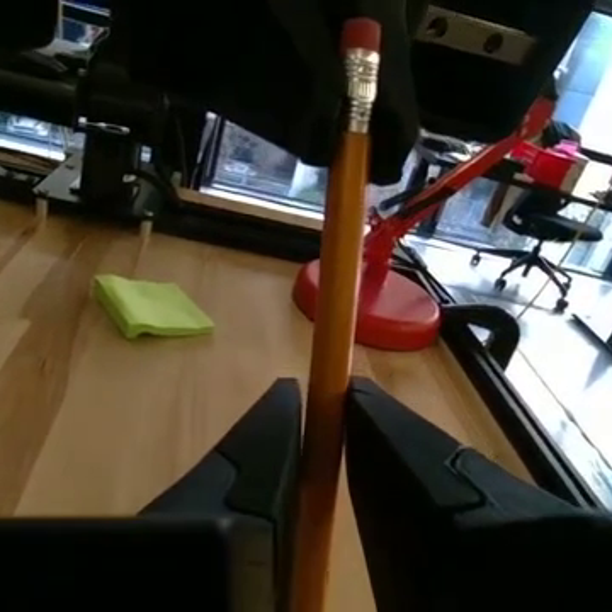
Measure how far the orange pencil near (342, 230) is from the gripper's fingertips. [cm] 3.4 centimeters
